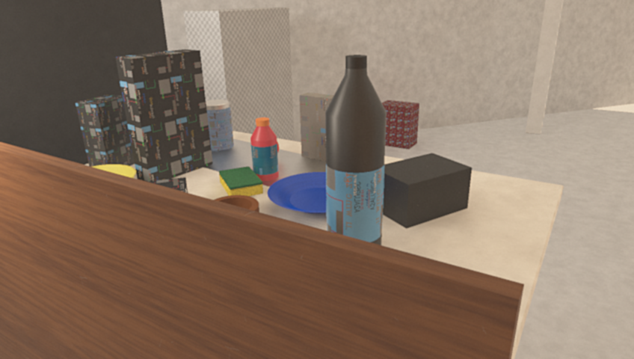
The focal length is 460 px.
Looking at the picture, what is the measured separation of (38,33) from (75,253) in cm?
80.8

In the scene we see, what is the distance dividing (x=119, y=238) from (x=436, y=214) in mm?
546

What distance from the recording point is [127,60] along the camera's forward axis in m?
0.932

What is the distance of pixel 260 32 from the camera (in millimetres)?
2495

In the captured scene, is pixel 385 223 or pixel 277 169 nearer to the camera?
pixel 385 223

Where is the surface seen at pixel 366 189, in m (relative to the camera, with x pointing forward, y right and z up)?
(0.657, 0.072, -0.015)

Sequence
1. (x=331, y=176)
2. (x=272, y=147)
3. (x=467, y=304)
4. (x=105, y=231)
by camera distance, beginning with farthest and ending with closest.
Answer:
1. (x=272, y=147)
2. (x=331, y=176)
3. (x=105, y=231)
4. (x=467, y=304)

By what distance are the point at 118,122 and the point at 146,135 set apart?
163 millimetres

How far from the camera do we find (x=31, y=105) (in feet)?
3.831

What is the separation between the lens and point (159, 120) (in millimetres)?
1008

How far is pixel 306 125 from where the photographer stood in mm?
1153

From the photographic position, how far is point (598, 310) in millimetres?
1682

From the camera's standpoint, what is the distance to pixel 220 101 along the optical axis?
4.072 feet

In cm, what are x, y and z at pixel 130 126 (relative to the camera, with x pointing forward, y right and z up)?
(100.6, -41.2, 11.6)

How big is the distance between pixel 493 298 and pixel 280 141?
1.061m

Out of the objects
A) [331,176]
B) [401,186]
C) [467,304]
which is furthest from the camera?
[401,186]

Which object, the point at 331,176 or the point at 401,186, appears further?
the point at 401,186

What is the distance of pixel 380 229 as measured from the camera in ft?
2.320

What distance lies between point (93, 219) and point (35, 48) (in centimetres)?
83.0

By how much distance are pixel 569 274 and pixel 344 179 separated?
165.5cm

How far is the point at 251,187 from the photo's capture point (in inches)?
37.57

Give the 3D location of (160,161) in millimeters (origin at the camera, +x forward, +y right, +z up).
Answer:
(1032, -355, 41)
